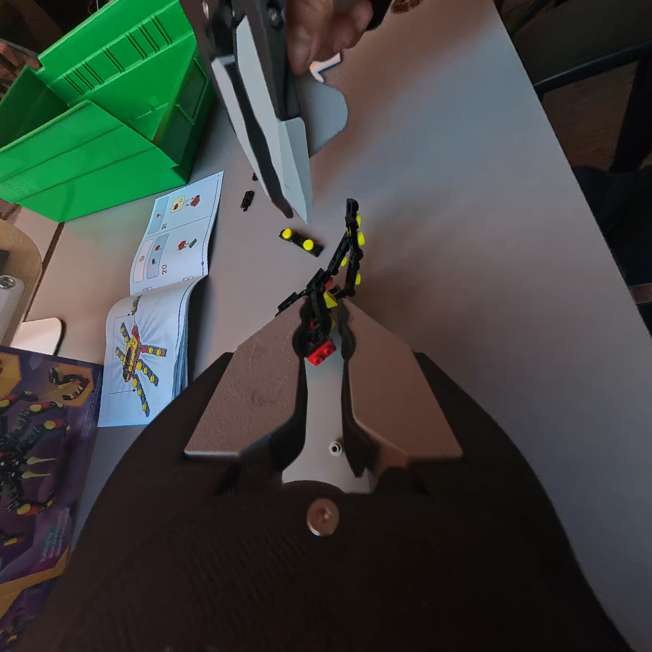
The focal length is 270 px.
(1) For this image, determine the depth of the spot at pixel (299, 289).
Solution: around 21.0 centimetres
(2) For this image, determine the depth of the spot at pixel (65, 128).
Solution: around 25.3 centimetres
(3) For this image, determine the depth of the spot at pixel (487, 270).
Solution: around 16.4 centimetres
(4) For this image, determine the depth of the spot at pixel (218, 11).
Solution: around 13.5 centimetres
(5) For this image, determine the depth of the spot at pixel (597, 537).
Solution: around 11.2 centimetres
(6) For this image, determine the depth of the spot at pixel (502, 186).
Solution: around 17.8 centimetres
